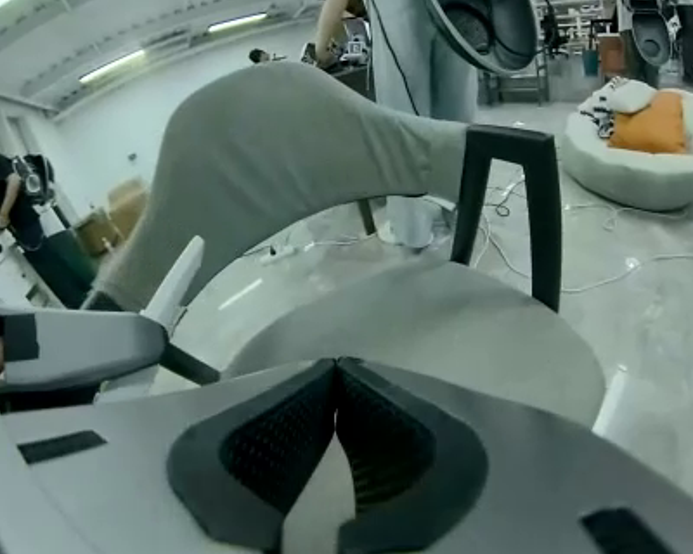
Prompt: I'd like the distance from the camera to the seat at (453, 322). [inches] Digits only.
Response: 11.9

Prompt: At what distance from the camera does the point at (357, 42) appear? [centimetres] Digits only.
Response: 81.9

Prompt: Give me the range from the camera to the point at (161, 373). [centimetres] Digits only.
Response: 97.4

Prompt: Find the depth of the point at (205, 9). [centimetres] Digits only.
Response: 265.5

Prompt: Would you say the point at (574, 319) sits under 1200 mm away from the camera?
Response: yes

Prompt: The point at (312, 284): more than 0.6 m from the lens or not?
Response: yes

